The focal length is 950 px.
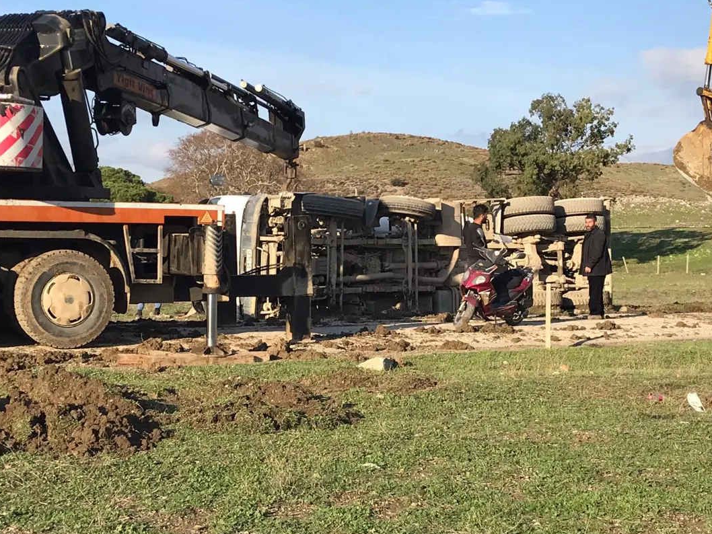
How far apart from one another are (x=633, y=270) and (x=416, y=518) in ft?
116

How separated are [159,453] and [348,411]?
184 cm

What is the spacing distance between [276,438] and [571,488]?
84.1 inches

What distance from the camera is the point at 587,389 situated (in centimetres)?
869

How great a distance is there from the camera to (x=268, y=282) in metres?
12.3

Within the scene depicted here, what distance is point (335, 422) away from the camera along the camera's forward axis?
7.03 metres

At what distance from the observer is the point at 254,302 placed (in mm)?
16006

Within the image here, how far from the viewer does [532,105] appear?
2052 inches

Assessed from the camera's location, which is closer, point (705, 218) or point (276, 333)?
point (276, 333)

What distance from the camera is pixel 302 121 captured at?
54.1ft

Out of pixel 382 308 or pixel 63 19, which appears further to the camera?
pixel 382 308

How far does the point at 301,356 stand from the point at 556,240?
9.22m

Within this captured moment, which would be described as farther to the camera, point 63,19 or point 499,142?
point 499,142

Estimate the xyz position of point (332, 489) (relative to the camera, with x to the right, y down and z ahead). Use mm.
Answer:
(-133, 1240, 5282)

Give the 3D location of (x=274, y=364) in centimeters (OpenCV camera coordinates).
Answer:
(-86, 104, 1015)

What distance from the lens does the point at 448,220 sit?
59.2ft

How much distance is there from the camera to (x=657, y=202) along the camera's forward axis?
2836 inches

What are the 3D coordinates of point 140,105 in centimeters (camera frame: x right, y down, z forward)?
(-305, -229, 1353)

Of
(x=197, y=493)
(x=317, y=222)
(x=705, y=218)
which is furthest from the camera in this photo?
(x=705, y=218)

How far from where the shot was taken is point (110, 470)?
18.5ft

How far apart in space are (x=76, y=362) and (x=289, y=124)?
7.26 m

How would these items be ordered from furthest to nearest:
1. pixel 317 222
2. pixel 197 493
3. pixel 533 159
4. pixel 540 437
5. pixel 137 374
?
1. pixel 533 159
2. pixel 317 222
3. pixel 137 374
4. pixel 540 437
5. pixel 197 493

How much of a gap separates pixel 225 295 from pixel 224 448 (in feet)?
18.0
